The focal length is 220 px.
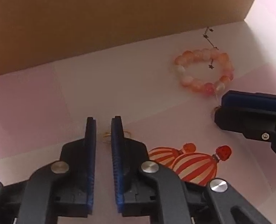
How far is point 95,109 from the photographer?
143 mm

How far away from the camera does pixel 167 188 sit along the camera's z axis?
69 millimetres

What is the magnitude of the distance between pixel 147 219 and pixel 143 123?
0.061 m

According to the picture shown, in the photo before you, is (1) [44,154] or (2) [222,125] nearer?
(1) [44,154]

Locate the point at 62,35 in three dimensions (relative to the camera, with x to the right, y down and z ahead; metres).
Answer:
(-0.050, -0.050, 0.135)

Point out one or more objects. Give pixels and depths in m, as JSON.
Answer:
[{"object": "pink tablecloth", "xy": [13, 103], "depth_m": 0.133}]

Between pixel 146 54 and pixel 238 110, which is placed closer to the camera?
pixel 238 110

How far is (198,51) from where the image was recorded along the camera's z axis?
0.176m

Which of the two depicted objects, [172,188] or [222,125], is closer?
[172,188]

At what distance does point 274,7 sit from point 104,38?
289 millimetres

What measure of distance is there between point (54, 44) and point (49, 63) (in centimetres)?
2.0

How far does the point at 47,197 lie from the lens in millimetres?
62

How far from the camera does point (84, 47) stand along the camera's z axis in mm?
155

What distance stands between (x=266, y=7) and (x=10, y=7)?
12.93 inches

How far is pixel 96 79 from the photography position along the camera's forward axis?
15.4cm

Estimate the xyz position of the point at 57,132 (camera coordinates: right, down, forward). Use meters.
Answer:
(-0.049, 0.013, 0.131)

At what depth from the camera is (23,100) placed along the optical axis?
13.5 centimetres

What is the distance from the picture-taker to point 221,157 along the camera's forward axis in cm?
14.2
